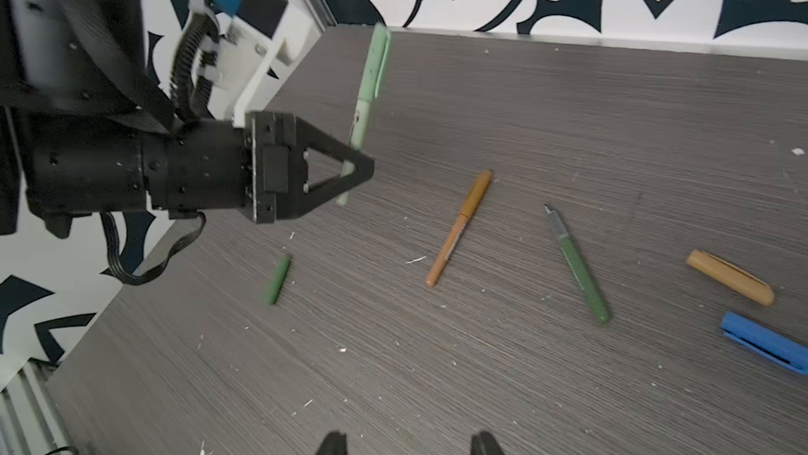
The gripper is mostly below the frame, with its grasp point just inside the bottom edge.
With respect to the gripper tips, the lateral displacement of the blue cap seen at (774, 343) is 26.1 cm right.
From the end effector fingertips to the tan cap seen at (731, 276) it is 33.4 cm.
To be level with the blue cap seen at (774, 343), the gripper must still advance 15.2 cm.
